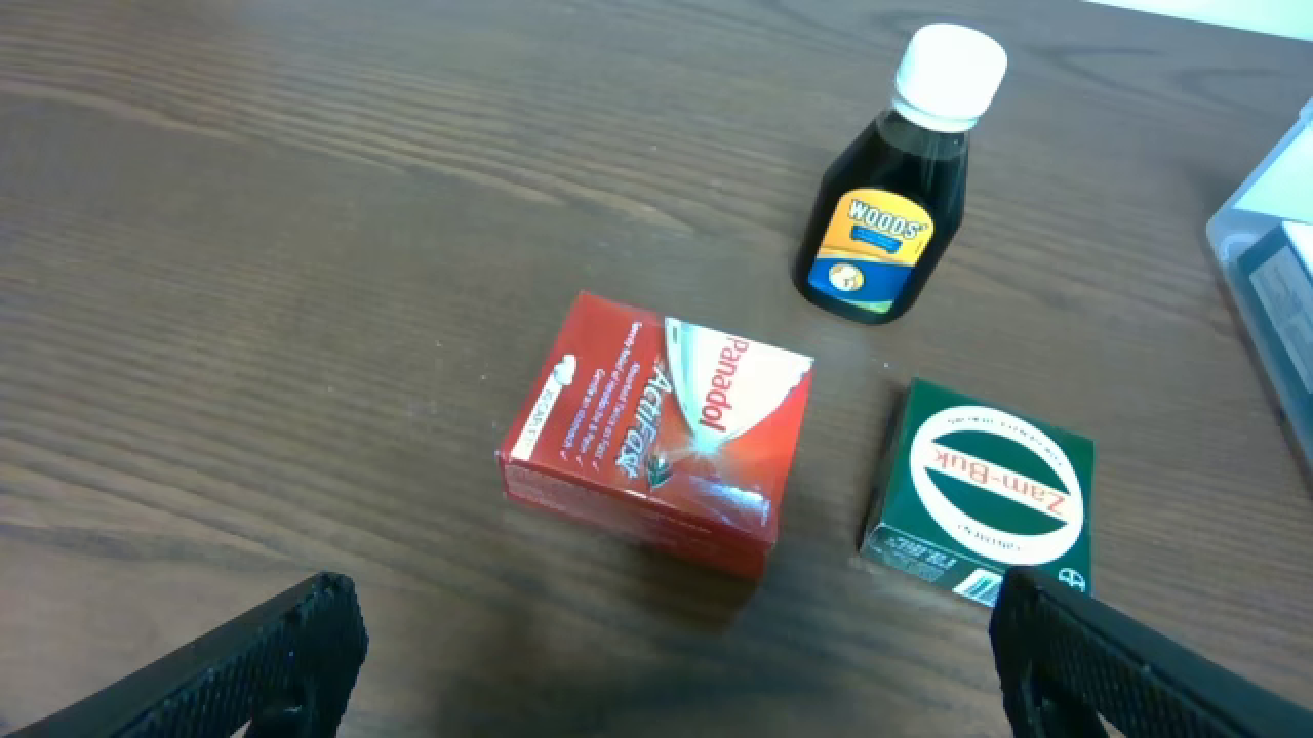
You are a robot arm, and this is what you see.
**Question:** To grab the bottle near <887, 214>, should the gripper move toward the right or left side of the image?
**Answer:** right

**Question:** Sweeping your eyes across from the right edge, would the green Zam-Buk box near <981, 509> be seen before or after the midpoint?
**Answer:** before

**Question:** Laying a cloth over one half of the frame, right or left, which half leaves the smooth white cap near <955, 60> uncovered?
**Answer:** left

